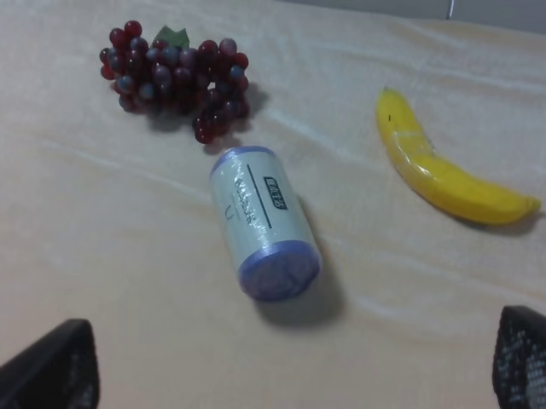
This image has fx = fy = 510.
(1) Which is closer to where the photo was taken from, pixel <138, 232> or pixel <240, 116>?
Solution: pixel <138, 232>
(2) Which is closer to where the photo was taken from, pixel <133, 287> or pixel <187, 53>?
Solution: pixel <133, 287>
(3) Which is closer to where the photo was taken from, pixel <344, 30> or pixel <37, 232>?
Solution: pixel <37, 232>
(4) How far from pixel <344, 30> is pixel <133, 287> (m)? Leave out the unit.
Solution: 0.406
(5) From the camera, how far is pixel <244, 181> (m)? Leave out the unit.
Solution: 0.397
(6) Please determine how far apart pixel <240, 116> and pixel <244, 181> are. I need it in m. Leave out the unit.
Solution: 0.155
(7) how far is pixel <187, 53> from pixel <37, 232> in real life
I need it in m. Leave out the unit.
Solution: 0.215
